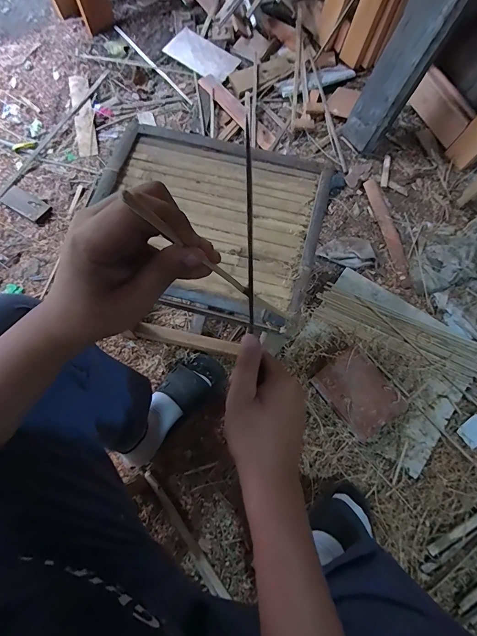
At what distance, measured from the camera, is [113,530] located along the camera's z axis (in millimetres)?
428

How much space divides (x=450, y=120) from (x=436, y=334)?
68.6 cm

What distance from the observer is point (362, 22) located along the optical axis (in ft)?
3.54

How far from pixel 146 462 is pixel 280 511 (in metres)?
0.54

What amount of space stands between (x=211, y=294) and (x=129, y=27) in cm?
138.2

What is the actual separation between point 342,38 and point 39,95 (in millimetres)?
1061

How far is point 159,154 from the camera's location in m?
0.64

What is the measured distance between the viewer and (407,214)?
981mm

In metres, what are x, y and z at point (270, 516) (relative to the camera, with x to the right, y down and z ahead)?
(0.027, 0.170, 0.289)

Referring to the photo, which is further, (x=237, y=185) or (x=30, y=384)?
(x=237, y=185)

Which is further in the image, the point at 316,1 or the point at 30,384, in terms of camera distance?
the point at 316,1

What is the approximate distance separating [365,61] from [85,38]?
1.02m

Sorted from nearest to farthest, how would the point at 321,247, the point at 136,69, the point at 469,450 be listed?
the point at 469,450 < the point at 321,247 < the point at 136,69

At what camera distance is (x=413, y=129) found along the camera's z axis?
108.2cm

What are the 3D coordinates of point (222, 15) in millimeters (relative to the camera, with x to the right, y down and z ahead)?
(-56, -1072, 1197)

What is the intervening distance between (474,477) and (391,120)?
95.6 centimetres

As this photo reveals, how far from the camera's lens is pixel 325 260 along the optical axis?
0.96 metres

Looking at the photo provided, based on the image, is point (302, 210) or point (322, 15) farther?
point (322, 15)

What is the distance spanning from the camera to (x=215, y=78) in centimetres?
117.6

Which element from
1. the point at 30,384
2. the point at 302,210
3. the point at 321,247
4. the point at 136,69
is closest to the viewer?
the point at 30,384

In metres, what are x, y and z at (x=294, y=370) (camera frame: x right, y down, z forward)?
(0.137, 0.129, 0.832)

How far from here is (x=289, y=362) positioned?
2.777ft

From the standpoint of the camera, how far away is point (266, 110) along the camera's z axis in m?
1.15
